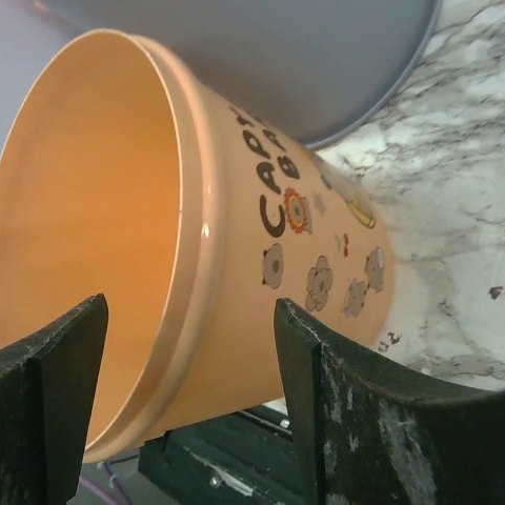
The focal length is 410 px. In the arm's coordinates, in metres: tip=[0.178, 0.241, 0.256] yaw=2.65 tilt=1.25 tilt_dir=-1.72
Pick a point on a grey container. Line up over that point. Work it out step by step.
Grey container: at (314, 65)
Spot straight below the gripper: (429, 328)
Error right in the picture ≈ -0.024 m
Error up in the picture ≈ 0.196 m
Picture right, in the arm's axes = (cos(yaw), sin(yaw)) = (cos(2.65), sin(2.65)) = (-0.882, 0.472)
Picture up, in the arm's axes = (-sin(yaw), cos(yaw)) = (-0.472, -0.882)
Move = error right * picture right + error up * picture up = -0.024 * (-0.882, 0.472) + 0.196 * (-0.472, -0.882) = (-0.071, -0.184) m
Target = tip + move = (0.178, 0.241) + (-0.071, -0.184) = (0.107, 0.057) m
Length of the move = sqrt((-0.071)^2 + (-0.184)^2) = 0.197 m
Lined up to begin with (within 0.02 m)? 0.197 >= 0.02, so no
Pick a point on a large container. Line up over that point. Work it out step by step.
Large container: at (143, 192)
Spot straight below the gripper: (429, 328)
Error right in the picture ≈ -0.169 m
Error up in the picture ≈ 0.123 m
Picture right, in the arm's axes = (cos(yaw), sin(yaw)) = (cos(2.65), sin(2.65)) = (-0.882, 0.472)
Picture up, in the arm's axes = (-sin(yaw), cos(yaw)) = (-0.472, -0.882)
Move = error right * picture right + error up * picture up = -0.169 * (-0.882, 0.472) + 0.123 * (-0.472, -0.882) = (0.091, -0.188) m
Target = tip + move = (0.178, 0.241) + (0.091, -0.188) = (0.269, 0.053) m
Length of the move = sqrt(0.091^2 + (-0.188)^2) = 0.209 m
Lined up to begin with (within 0.02 m)? 0.209 >= 0.02, so no
